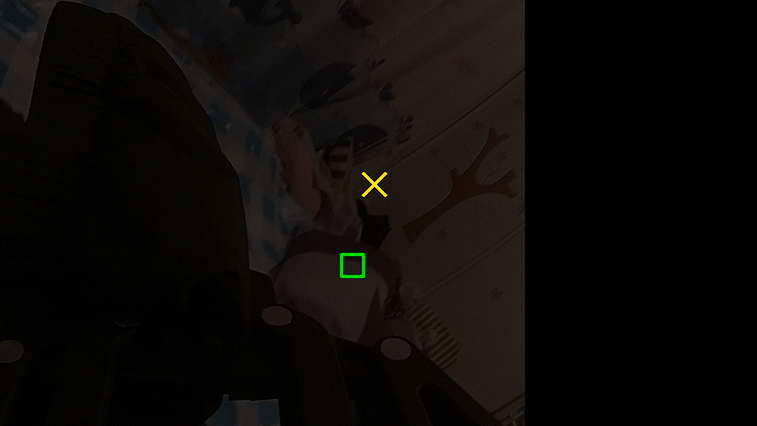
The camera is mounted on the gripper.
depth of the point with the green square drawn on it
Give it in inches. around 32.1 in
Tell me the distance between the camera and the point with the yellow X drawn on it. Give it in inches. around 70.9 in
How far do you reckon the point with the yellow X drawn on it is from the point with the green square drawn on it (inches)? around 42.0 in
